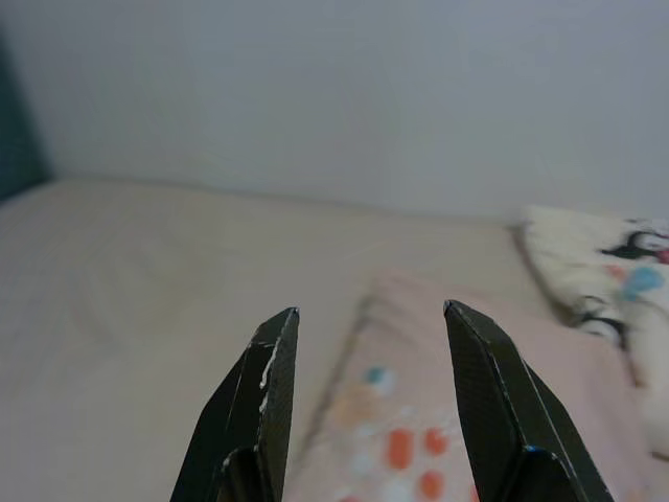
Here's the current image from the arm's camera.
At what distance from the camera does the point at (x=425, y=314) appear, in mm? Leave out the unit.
557

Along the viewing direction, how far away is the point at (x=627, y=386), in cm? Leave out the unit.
54.7

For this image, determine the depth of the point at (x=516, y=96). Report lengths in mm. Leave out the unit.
895

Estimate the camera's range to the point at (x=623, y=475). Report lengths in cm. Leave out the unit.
40.9

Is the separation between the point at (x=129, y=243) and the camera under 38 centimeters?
No.

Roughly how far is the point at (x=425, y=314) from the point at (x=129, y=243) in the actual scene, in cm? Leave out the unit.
65.5

